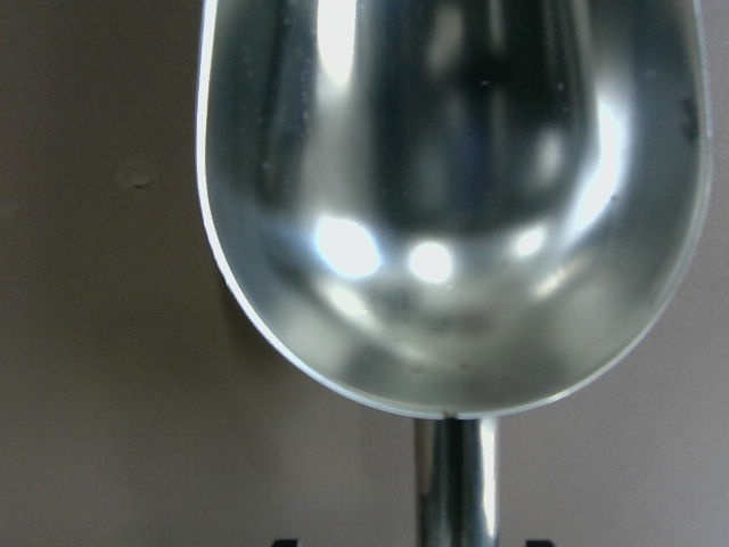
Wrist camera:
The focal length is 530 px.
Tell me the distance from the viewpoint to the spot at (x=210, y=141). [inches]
approximately 5 in
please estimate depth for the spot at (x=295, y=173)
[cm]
approximately 12 cm
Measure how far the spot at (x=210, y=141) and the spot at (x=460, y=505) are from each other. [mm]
approximately 101 mm
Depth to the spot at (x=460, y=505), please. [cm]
approximately 12 cm
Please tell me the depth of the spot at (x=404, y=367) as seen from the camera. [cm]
approximately 12 cm
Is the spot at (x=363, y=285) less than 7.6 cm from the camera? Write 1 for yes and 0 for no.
0
